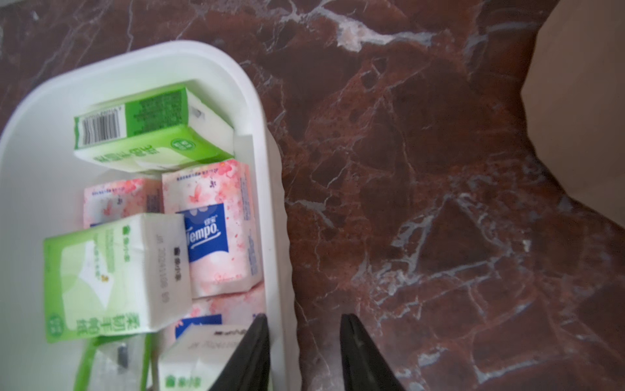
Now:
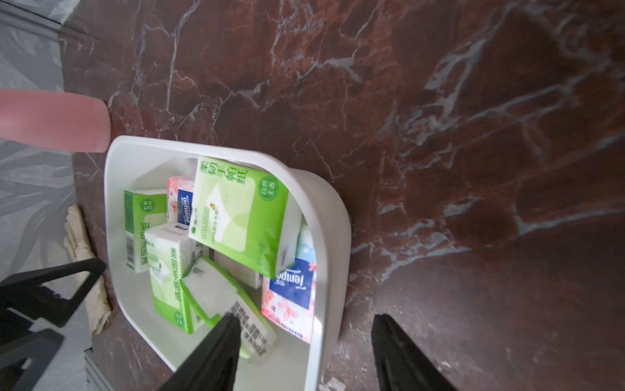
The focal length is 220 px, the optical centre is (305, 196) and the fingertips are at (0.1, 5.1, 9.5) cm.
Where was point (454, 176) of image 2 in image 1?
[423, 327]
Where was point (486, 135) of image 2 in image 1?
[444, 293]
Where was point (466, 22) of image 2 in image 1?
[418, 199]
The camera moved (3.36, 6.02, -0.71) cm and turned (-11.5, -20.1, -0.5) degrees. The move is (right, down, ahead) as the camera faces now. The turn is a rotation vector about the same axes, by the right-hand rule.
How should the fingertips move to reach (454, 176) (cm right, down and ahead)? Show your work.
Match in image 1: (423, 327)
Lens distortion: small
Corrected for the turn = (423, 327) rotated by (11.5, 20.1, 0.5) degrees = (527, 302)
Disparity in y = 302 - 176 = 126 px
Pixels from centre = 302 - 196 = 106 px
Depth = (focal length * move down - pixels from centre * move ahead) / disparity = (220 * 6.02 - 106 * (-0.71)) / 126 = (1324.4 - (-75.26)) / 126 = 1399.66 / 126 = 11.1 cm
Right of the camera = (x - centre x) * depth / focal length = (454 - 305) * 11.1 / 220 = 7.5 cm
Down from the camera = (y - centre y) * depth / focal length = (176 - 196) * 11.1 / 220 = -1.0 cm
Offset = (right, down, depth) - fingertips = (7.5, -1.0, 11.1) - (0.1, 5.1, 9.5) = (7.4, -6.1, 1.6) cm
Between the fingers? no
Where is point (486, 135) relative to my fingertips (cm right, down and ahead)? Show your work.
Match in image 1: (444, 293)
Lens distortion: small, but non-square pixels can throw off triangulation
Depth by eye ≈ 11.1 cm
Right of the camera ≈ 9.2 cm
Down from the camera ≈ -2.9 cm
Offset = (right, down, depth) - fingertips = (9.2, -2.9, 11.1) - (0.1, 5.1, 9.5) = (9.1, -8.0, 1.6) cm
Between the fingers? no
